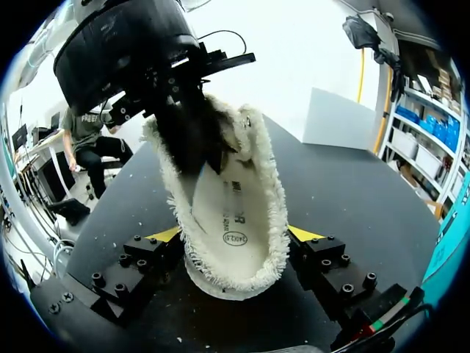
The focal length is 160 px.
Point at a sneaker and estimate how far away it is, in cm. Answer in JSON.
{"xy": [247, 259], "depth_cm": 8.8}
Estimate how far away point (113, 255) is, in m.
0.09
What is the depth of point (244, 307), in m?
0.08
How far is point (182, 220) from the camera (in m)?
0.09
